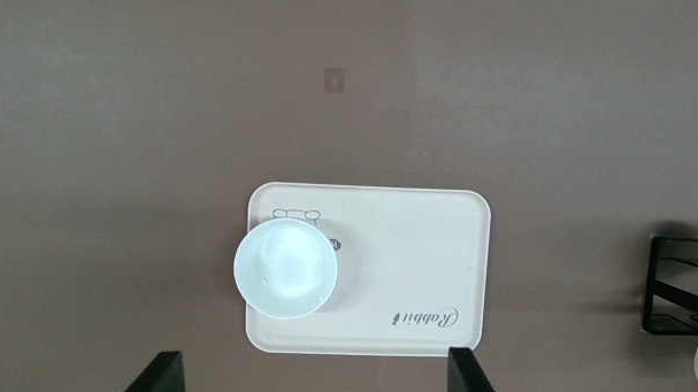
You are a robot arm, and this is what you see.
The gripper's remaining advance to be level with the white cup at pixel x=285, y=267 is 38 centimeters.
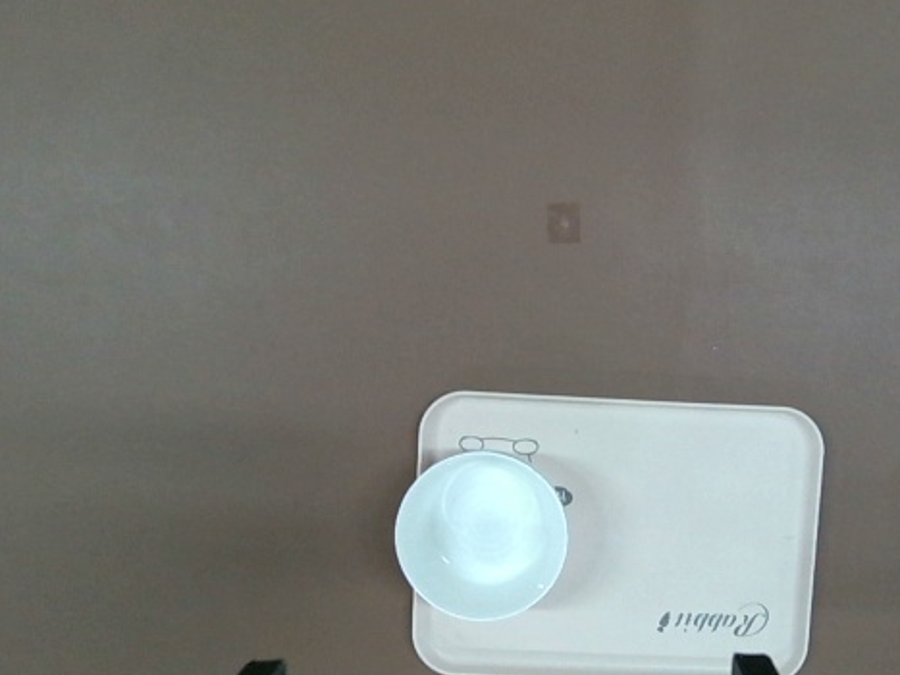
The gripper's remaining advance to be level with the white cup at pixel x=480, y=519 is 39 centimeters.
